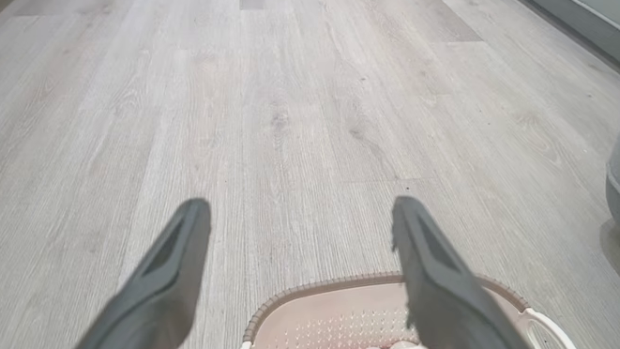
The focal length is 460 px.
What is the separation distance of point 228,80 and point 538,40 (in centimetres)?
96.6

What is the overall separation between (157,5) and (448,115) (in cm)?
110.6

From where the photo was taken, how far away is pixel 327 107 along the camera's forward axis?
1.070 m

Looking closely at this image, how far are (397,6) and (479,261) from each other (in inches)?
45.60

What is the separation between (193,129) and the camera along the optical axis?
98.8cm

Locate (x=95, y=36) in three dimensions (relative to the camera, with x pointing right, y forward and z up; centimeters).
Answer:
(-65.3, 136.3, 42.0)

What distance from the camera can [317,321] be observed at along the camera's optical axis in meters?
0.514

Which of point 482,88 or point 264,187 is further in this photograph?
point 482,88

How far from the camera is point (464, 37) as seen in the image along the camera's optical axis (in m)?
1.400

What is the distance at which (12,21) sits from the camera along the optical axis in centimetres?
144.1

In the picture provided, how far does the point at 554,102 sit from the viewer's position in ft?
3.616

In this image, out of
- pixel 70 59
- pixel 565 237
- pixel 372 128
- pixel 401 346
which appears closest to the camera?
pixel 401 346

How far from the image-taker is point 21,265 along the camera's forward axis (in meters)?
0.705

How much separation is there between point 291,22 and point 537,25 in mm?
824

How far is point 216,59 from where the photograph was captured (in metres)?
1.249

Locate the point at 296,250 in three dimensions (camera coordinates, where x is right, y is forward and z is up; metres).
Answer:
(-0.022, 0.735, -0.121)

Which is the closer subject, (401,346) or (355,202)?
(401,346)

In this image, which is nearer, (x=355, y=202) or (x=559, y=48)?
(x=355, y=202)

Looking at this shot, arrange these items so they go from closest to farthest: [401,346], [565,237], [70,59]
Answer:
[401,346], [565,237], [70,59]

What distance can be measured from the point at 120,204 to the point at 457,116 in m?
0.738

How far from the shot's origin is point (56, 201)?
81.4cm

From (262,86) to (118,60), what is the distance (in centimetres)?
42.6

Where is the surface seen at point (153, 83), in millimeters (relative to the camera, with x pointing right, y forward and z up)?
(-396, 1142, 229)
